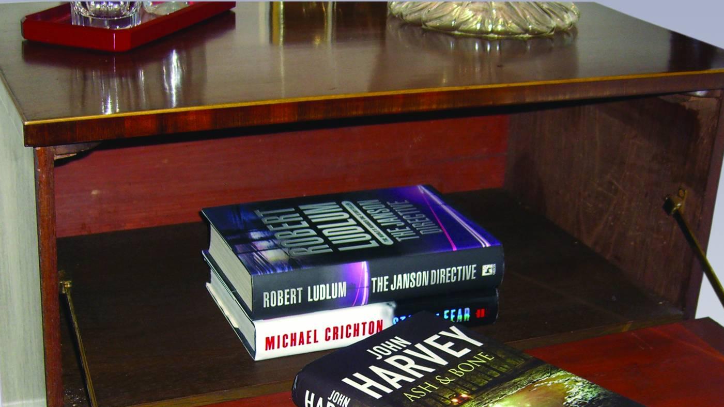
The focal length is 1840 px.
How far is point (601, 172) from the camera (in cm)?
187.7
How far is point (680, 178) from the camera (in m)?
1.767
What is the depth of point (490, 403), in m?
1.566
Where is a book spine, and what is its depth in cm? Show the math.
Location: (375, 281)
Opposite edges: (250, 297), (502, 265)
Apparent size = sqrt((502 - 250)**2 + (297 - 265)**2) = 254 px
True size ~ 23.4 cm
Distance = focal length * true size / apparent size = 1840 * 23.4 / 254 = 169.5 cm
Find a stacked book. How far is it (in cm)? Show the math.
Location: (347, 268)
Opposite edges: (211, 277), (502, 256)
Apparent size = sqrt((502 - 211)**2 + (277 - 256)**2) = 292 px
True size ~ 27.3 cm
Distance = focal length * true size / apparent size = 1840 * 27.3 / 292 = 172.0 cm
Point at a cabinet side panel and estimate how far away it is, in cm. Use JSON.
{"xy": [17, 314], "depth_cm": 168.3}
